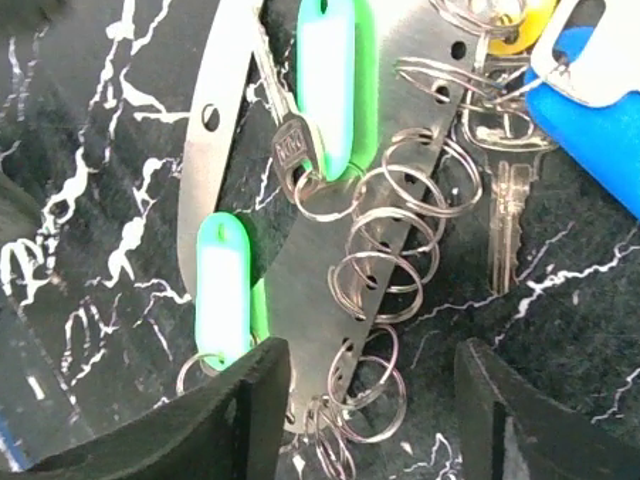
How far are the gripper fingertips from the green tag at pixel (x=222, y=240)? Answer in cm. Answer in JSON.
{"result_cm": 6.5}

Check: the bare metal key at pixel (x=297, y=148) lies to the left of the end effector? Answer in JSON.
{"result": true}

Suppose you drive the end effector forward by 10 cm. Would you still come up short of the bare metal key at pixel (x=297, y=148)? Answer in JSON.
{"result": false}

